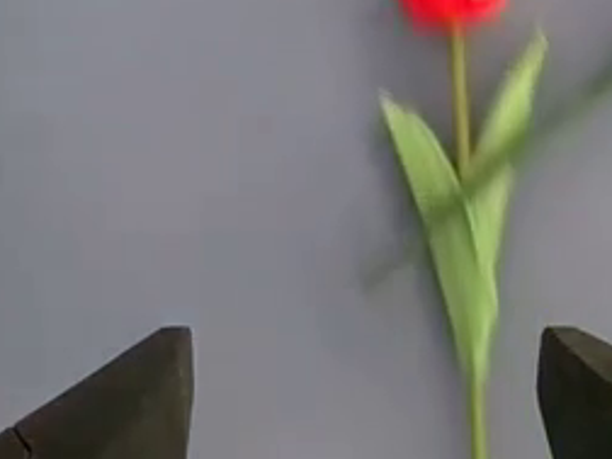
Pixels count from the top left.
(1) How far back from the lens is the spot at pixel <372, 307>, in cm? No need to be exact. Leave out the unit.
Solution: 26
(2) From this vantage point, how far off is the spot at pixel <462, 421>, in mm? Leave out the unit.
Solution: 262
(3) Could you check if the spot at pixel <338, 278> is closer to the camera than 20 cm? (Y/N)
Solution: N
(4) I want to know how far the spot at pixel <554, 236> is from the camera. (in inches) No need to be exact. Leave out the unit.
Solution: 10
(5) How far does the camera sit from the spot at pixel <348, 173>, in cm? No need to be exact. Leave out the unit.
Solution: 27
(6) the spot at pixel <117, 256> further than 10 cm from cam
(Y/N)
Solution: Y
